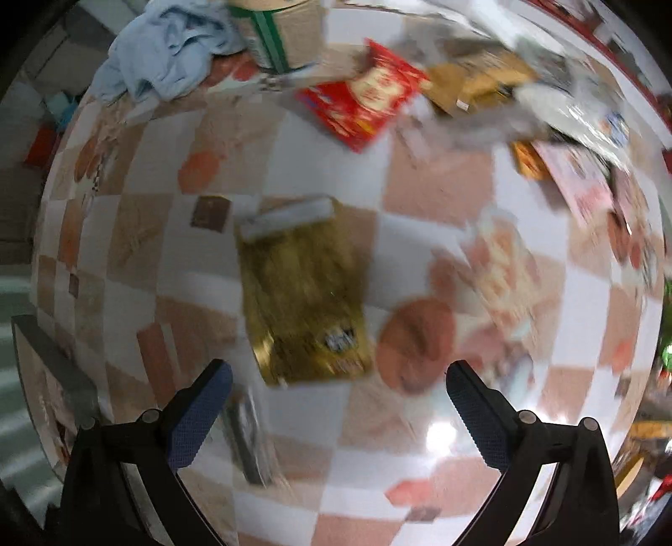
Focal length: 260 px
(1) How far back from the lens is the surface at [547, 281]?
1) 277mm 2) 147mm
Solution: 2
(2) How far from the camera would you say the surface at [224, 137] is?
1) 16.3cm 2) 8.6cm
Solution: 1
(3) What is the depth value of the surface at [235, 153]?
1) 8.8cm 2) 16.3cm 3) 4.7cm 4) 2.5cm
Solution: 2
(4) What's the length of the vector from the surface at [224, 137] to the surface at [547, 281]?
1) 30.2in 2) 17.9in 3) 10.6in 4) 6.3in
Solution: 3
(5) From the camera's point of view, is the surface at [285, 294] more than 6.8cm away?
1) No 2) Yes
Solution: 2
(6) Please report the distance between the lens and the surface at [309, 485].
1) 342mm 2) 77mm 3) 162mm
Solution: 3
